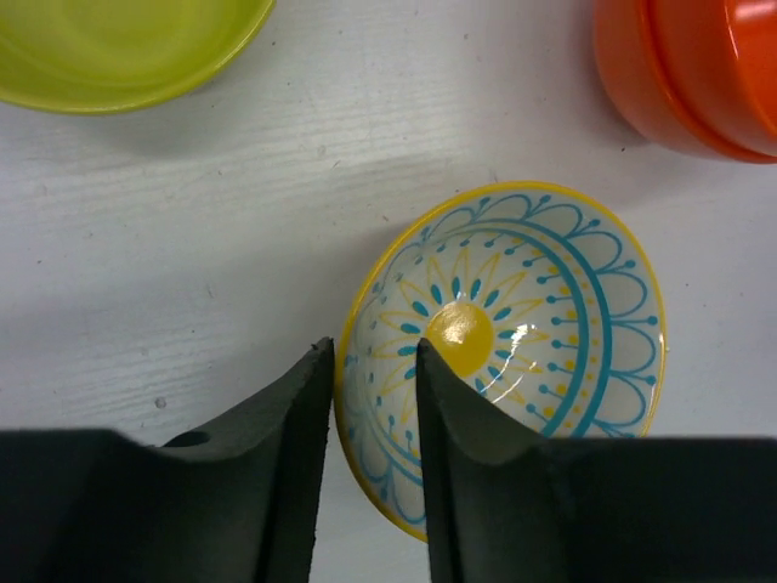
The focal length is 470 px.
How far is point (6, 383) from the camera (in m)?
0.165
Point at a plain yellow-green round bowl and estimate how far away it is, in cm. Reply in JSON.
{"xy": [74, 55], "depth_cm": 14.8}
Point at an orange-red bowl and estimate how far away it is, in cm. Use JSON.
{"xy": [633, 73], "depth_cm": 15.4}
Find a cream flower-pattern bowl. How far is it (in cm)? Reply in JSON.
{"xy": [527, 284], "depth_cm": 18.9}
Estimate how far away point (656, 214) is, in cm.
21.9
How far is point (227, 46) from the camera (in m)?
0.125
